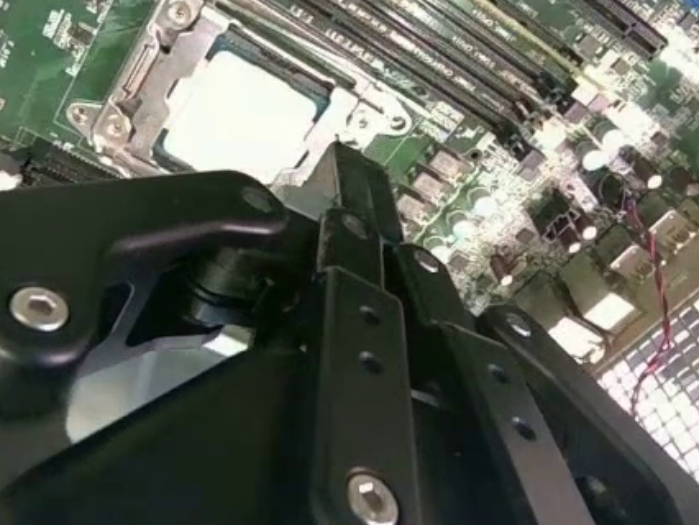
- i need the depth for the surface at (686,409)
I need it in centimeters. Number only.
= 23.6
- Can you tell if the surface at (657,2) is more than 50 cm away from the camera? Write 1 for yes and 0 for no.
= 0
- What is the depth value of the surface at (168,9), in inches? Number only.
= 7.6
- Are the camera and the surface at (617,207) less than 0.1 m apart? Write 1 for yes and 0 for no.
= 0
